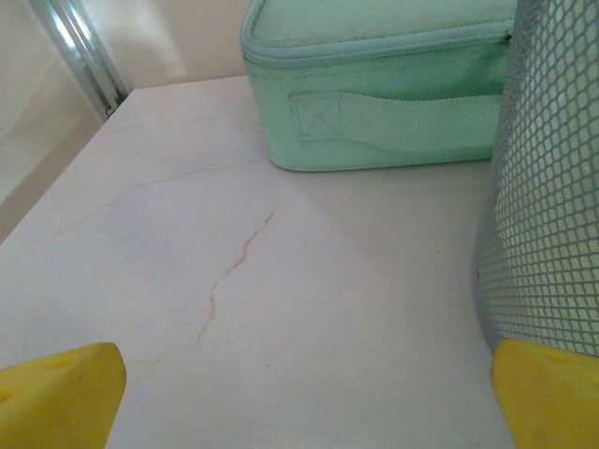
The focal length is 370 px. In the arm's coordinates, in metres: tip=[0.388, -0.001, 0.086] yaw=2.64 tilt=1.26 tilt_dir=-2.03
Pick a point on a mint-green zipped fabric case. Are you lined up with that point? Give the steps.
Mint-green zipped fabric case: pixel (374, 94)
Going straight down, the gripper lands at: (331, 446)
Error right in the image ≈ 0.040 m
Error up in the image ≈ 0.161 m
Image right, in the arm's axes = (cos(yaw), sin(yaw)) = (cos(2.64), sin(2.64)) = (-0.877, 0.481)
Image up, in the arm's axes = (-sin(yaw), cos(yaw)) = (-0.481, -0.877)
Move = error right · image right + error up · image up = 0.040 · (-0.877, 0.481) + 0.161 · (-0.481, -0.877) = (-0.113, -0.122) m
Goal = tip + move = (0.388, -0.001) + (-0.113, -0.122) = (0.275, -0.123) m
Distance to move = √((-0.113)² + (-0.122)²) = 0.166 m
Lined up (within 0.02 m)? 0.166 ≥ 0.02, so no
